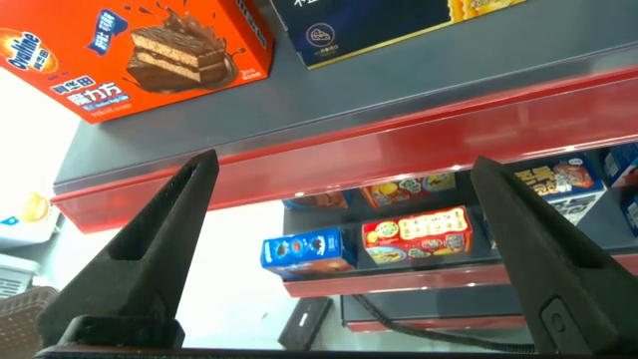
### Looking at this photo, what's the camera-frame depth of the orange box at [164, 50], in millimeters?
Roughly 204 millimeters

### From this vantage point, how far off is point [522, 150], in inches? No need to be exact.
Roughly 7 inches

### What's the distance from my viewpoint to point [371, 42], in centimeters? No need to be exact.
Roughly 22 centimeters

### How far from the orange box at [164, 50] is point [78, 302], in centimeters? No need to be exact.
Roughly 18 centimeters

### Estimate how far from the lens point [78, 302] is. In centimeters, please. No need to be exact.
Roughly 7 centimeters

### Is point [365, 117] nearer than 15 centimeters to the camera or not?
Nope

